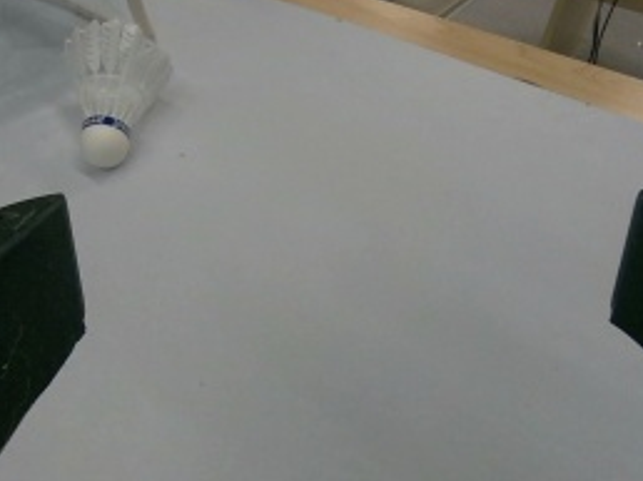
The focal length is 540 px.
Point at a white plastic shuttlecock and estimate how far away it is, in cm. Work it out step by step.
Position in the image: (120, 63)
Edges: (79, 97), (163, 84)
Apparent span = √((163 - 79)² + (97 - 84)²) = 85 px
Actual span ≈ 5.0 cm
Distance from the camera = focal length × actual span / apparent span = 540 × 5.0 / 85 = 31.8 cm
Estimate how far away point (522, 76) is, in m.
0.432
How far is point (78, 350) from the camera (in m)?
0.227
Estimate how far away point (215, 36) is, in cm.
41.7
